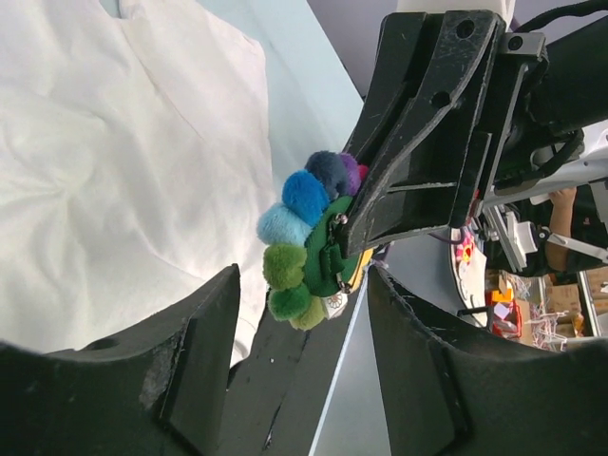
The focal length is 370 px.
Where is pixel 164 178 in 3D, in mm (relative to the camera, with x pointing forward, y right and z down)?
(302, -116, -43)

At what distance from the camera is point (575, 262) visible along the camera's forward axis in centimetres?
130.9

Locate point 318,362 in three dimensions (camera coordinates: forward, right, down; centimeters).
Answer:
(39.8, 1.2, 14.1)

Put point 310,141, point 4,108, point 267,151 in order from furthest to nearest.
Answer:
point 310,141 → point 267,151 → point 4,108

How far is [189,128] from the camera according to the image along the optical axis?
0.33 m

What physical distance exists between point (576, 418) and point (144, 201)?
0.29 meters

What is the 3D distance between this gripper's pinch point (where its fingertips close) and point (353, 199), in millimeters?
37

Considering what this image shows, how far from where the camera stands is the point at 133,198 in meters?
0.28

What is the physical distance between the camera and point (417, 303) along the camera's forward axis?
4.08 inches

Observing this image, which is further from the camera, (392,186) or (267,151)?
(267,151)

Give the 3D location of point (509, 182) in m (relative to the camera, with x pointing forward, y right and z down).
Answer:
(0.283, 0.155, -0.037)

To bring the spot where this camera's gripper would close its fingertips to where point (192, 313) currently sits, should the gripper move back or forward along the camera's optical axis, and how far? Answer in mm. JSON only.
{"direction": "back", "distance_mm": 54}

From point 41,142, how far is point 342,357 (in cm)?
35.4

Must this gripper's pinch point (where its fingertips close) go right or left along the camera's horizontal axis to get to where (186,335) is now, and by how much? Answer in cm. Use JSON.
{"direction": "left", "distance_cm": 2.6}

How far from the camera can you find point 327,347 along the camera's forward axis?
1.361ft

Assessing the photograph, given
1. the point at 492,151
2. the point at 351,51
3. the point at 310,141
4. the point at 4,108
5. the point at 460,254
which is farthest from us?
the point at 460,254

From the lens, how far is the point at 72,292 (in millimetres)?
230

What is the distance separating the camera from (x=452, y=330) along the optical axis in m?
0.08

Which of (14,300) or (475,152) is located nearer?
(475,152)

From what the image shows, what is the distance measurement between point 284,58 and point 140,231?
0.33 meters

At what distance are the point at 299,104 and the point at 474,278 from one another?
0.62m

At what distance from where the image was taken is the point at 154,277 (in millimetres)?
273

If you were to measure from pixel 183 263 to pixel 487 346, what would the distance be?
26.4cm

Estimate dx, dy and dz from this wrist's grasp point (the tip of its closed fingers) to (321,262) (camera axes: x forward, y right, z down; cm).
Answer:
(0.2, 0.8, -0.5)

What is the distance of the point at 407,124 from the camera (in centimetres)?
16.2

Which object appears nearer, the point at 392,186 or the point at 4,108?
the point at 392,186

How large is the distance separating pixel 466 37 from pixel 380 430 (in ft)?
1.48
